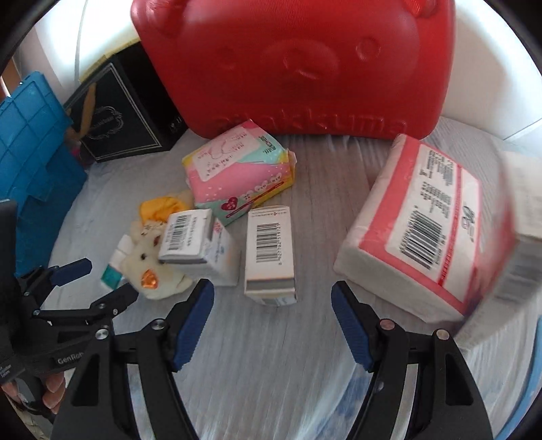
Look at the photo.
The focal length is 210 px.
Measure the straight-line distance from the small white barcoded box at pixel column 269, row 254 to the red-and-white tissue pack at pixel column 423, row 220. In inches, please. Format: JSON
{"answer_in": 3.6}

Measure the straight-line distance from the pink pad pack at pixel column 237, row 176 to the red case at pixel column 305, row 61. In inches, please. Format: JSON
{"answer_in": 4.0}

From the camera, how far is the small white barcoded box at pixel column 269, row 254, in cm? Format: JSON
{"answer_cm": 12.4}

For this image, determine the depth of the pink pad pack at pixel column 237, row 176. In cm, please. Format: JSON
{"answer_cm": 14.6}

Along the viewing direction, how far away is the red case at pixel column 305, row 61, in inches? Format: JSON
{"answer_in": 4.4}

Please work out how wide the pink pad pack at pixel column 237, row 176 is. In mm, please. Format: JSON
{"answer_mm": 76}

